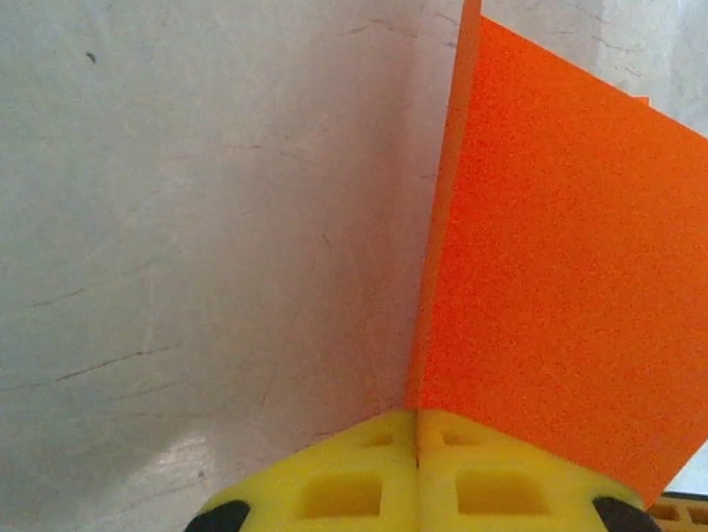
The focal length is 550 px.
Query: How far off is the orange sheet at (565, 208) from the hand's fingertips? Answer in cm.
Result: 6.5 cm
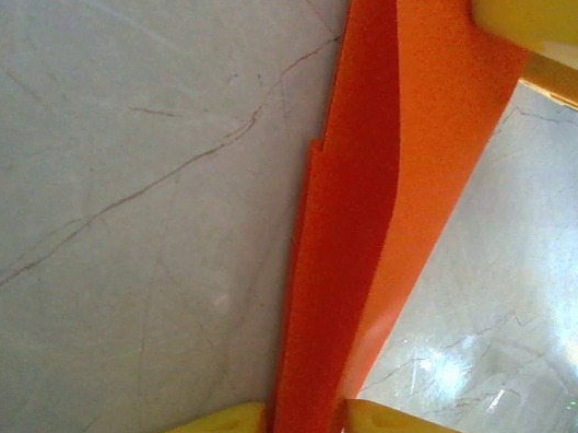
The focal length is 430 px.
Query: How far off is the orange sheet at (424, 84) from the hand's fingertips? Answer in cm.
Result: 7.9 cm
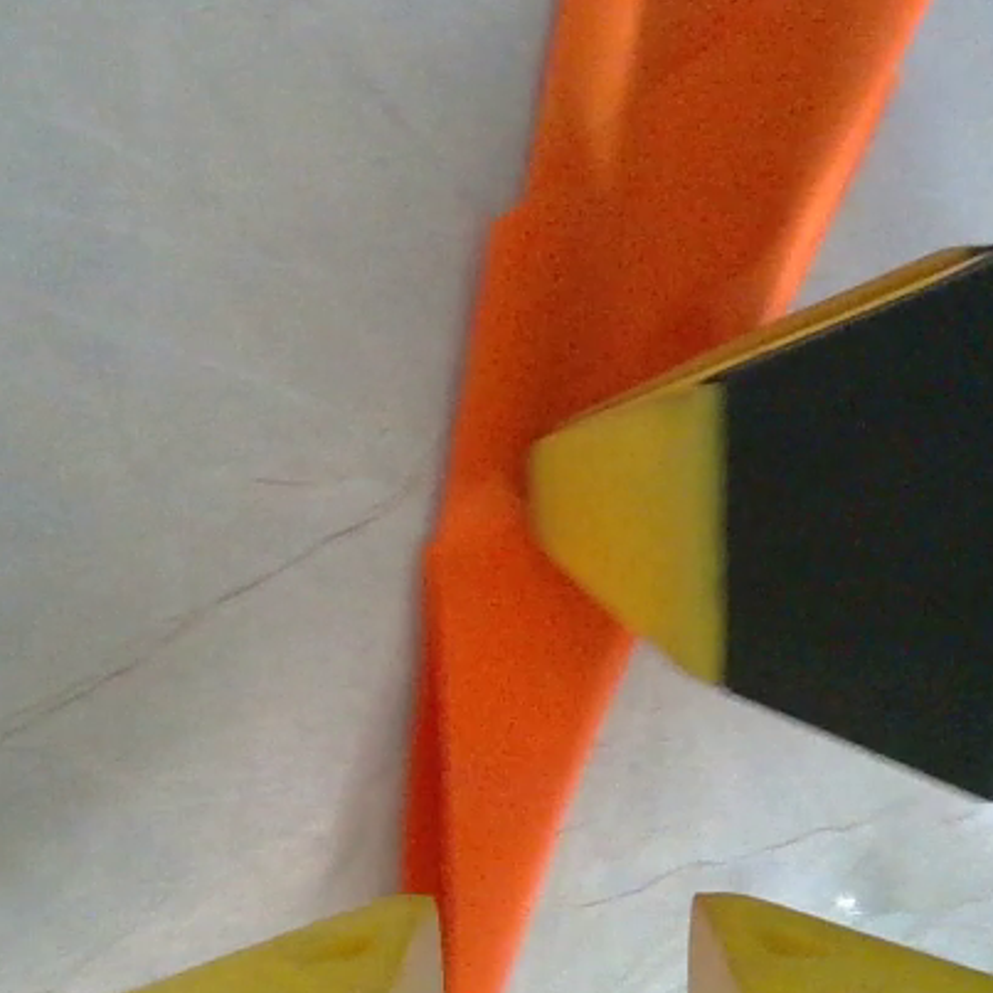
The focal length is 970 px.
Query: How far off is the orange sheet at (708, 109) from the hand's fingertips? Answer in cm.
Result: 12.3 cm
